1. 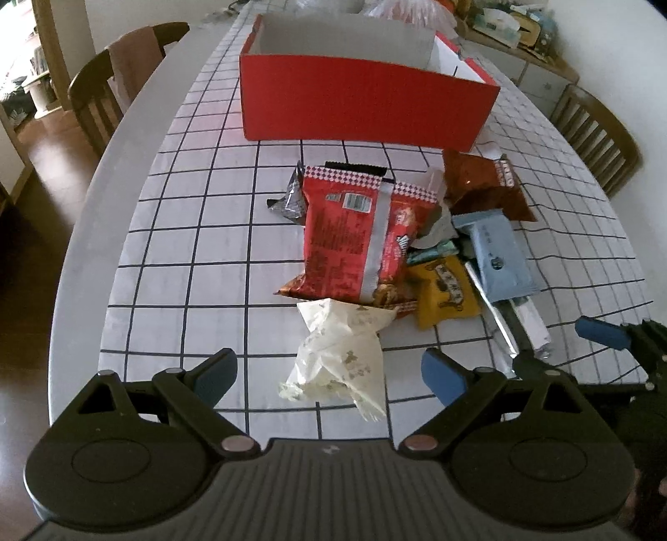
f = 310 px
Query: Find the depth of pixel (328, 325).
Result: 17.7 cm
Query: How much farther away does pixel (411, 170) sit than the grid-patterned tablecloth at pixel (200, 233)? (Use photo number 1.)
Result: 6.6 cm
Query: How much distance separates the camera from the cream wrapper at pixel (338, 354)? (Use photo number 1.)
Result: 16.7 cm
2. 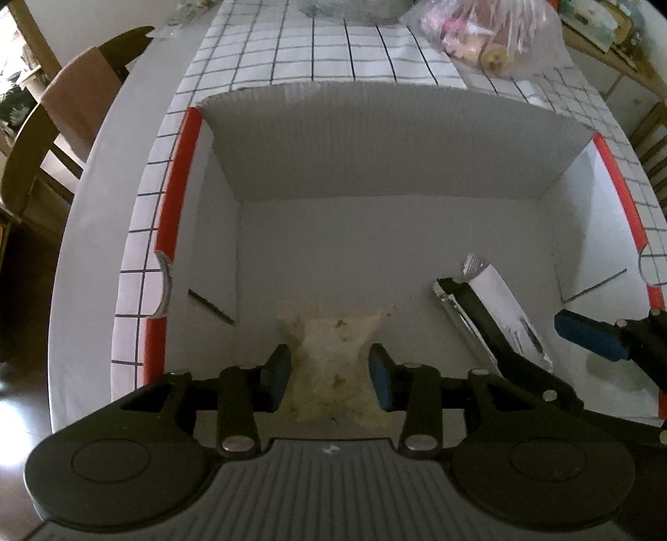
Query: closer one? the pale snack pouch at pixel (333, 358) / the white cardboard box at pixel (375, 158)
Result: The pale snack pouch
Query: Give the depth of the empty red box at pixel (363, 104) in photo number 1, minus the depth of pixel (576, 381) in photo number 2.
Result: 9.0 cm
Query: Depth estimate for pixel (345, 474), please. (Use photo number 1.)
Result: 5.1 cm
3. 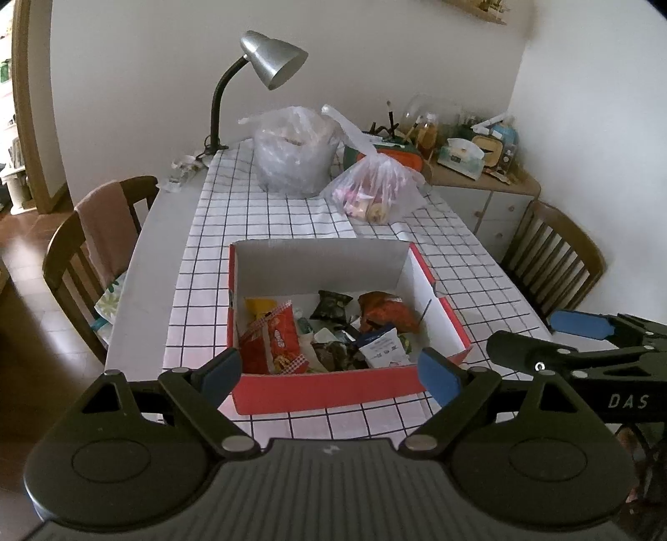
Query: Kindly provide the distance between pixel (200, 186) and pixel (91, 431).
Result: 78.6 cm
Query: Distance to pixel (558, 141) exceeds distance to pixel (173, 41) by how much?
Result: 26.3 cm
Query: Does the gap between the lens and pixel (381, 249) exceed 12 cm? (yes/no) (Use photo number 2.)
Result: Yes
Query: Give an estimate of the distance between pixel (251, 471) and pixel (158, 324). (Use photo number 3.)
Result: 44.3 cm
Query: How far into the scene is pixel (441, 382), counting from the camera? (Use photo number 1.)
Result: 11.4 cm
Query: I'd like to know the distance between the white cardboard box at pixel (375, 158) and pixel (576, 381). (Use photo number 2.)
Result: 24.4 cm
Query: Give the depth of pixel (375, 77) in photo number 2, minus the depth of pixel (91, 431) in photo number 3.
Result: 24.5 cm
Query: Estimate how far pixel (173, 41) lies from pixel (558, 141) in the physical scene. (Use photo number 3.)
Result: 143.0 cm
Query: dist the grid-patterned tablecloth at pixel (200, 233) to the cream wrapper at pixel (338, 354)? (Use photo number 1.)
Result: 16.1 cm
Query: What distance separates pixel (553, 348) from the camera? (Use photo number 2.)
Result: 20.0 cm
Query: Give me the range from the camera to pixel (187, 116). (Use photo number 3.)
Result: 84.1 cm
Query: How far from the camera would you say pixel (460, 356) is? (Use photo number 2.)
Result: 20.1 cm
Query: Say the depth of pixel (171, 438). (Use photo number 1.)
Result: 5.6 cm
